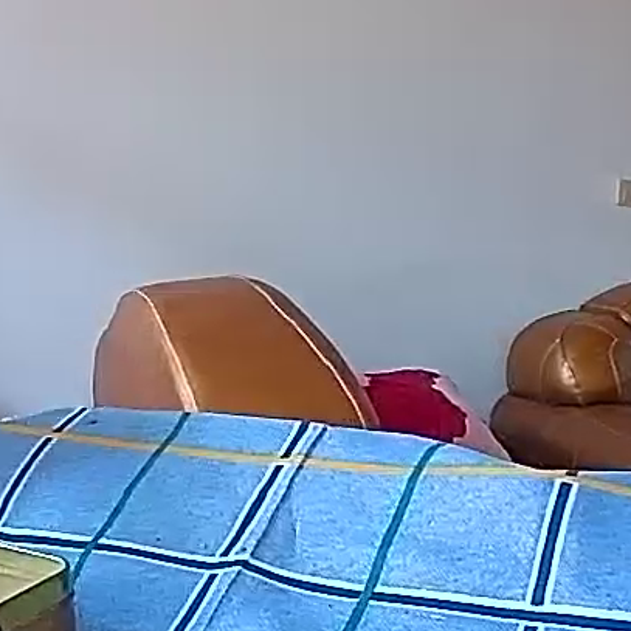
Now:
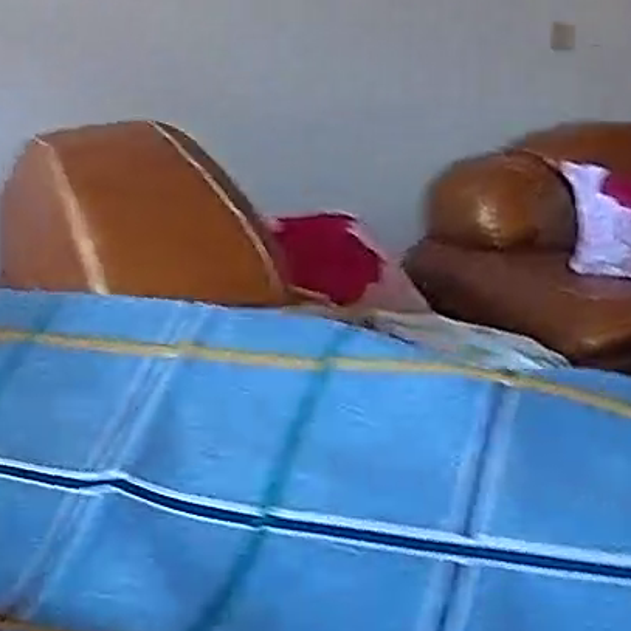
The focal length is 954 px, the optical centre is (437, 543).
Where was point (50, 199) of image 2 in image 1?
[151, 347]
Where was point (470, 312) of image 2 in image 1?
[552, 462]
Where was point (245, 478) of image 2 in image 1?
[351, 562]
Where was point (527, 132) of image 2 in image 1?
[603, 290]
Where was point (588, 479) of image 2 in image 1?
out of view
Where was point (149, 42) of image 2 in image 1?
[238, 202]
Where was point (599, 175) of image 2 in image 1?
out of view
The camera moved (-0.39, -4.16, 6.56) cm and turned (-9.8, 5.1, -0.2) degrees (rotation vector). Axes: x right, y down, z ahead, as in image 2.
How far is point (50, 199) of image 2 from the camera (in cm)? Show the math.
Match in image 1: (151, 347)
Lens distortion: too large to triangulate
Depth by eye ≈ 132.7 cm
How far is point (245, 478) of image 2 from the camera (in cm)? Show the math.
Match in image 1: (351, 562)
Lens distortion: small
Without the rotation = (351, 562) rotated by (9.8, -5.1, 0.2) degrees = (263, 396)
Shift in y = 396 - 478 = -82 px
Pixels from centre = 396 - 543 = -147 px
Depth = (focal length × move down - pixels from centre × move ahead) / shift = (954 × (-4.16) - (-147) × 6.56) / (-82) = (-3968.64 - (-964.32)) / (-82) = -3004.32 / (-82) = 36.6 cm
